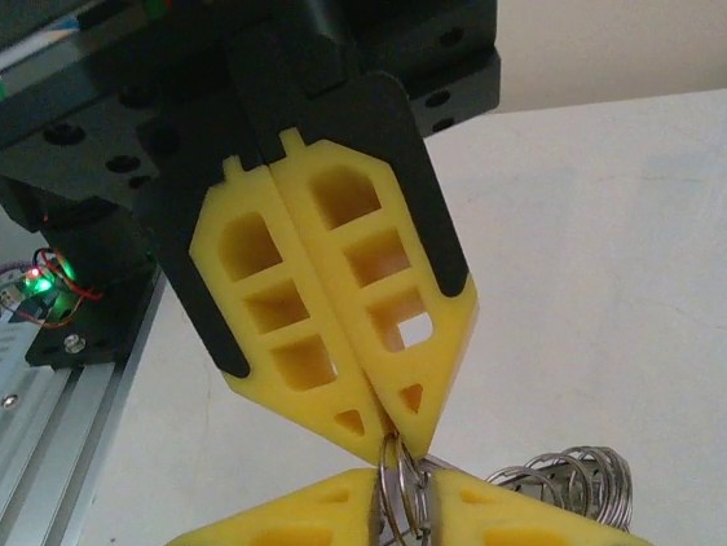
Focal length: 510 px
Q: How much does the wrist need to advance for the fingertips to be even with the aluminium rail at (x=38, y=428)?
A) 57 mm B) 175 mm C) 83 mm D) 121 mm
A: B
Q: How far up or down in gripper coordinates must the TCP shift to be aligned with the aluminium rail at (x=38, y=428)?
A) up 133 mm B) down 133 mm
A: B
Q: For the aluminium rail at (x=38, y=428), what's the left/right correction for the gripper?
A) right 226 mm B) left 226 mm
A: B
